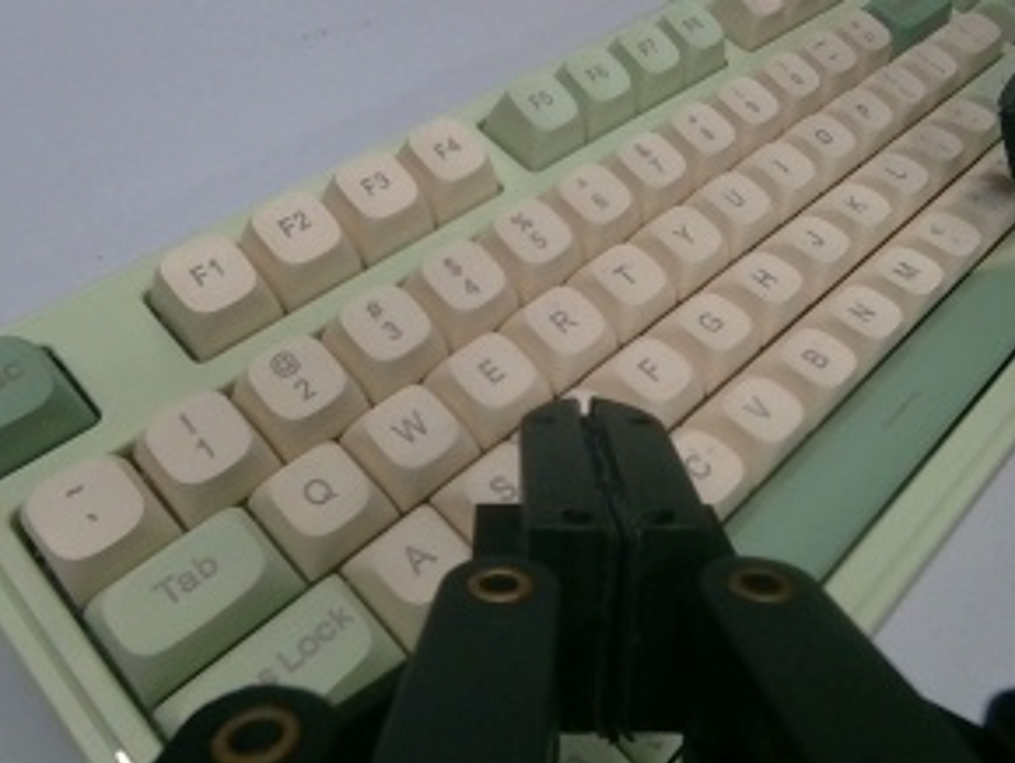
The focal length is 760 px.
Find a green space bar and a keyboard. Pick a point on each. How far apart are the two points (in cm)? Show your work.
Green space bar: at (799, 523), depth ~ 13.1 cm
Keyboard: at (712, 232), depth ~ 16.5 cm
Offset in the image plane ~ 5.9 cm
Depth offset = 16.5 - 13.1 = 3.4 cm
Total distance = sqrt(offset in the image plane**2 + depth offset**2) = sqrt(5.9**2 + 3.4**2) = 6.8 cm
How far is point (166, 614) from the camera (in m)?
0.109
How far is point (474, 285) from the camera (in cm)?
14.6
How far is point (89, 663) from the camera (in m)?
0.109
